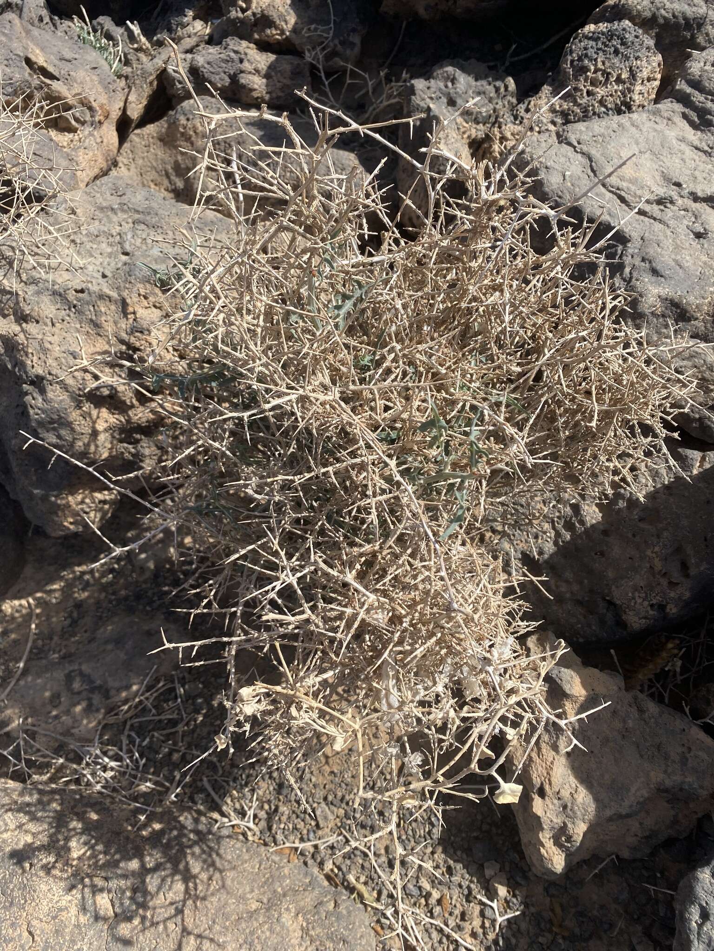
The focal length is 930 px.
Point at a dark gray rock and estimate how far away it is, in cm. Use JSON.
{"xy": [241, 74], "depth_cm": 80.6}
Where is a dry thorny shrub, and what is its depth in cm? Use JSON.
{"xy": [383, 448], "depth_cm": 53.5}
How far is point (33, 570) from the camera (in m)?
0.775
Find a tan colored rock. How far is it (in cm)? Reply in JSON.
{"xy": [186, 142], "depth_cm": 79.2}
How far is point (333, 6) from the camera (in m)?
0.819
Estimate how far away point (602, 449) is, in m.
0.591
